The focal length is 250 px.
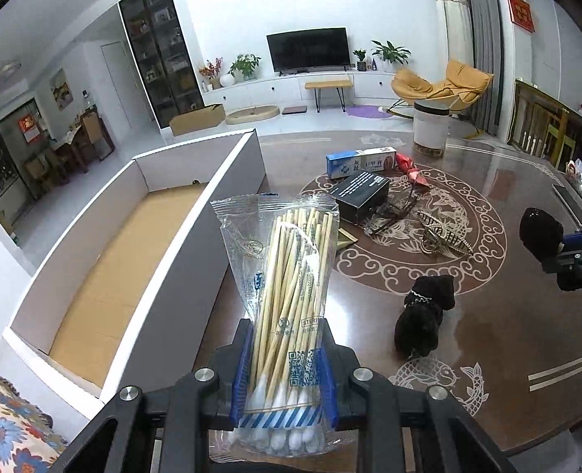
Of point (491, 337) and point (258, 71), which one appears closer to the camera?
point (491, 337)

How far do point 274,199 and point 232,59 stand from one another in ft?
10.883

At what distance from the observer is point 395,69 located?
7.399 ft

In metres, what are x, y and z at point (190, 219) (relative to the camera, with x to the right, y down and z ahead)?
(-0.109, -0.020, 0.263)

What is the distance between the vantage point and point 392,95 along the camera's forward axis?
95.24 inches

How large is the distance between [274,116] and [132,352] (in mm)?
2806

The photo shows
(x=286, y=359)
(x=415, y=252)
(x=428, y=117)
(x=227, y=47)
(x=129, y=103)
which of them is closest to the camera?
(x=286, y=359)

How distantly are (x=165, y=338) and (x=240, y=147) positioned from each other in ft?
1.020

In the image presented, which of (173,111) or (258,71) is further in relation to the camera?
(173,111)

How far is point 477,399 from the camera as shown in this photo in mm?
164

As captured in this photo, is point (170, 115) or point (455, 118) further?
point (170, 115)

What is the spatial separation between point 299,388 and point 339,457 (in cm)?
15.7

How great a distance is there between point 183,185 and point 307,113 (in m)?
2.363

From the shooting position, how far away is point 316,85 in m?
2.293

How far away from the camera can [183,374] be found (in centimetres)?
21.9

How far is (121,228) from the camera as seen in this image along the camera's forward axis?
471 mm

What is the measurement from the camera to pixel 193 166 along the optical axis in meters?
0.507

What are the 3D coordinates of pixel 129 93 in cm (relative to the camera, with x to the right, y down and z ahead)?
(-291.3, -275.8, 345.4)

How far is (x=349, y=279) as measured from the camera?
30.1 centimetres

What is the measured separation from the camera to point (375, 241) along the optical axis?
1.118ft

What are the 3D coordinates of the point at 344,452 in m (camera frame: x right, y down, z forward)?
(0.051, 0.187, 0.159)

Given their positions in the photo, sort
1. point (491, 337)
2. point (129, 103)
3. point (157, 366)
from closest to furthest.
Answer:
point (157, 366) < point (491, 337) < point (129, 103)

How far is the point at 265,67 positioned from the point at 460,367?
128.46 inches
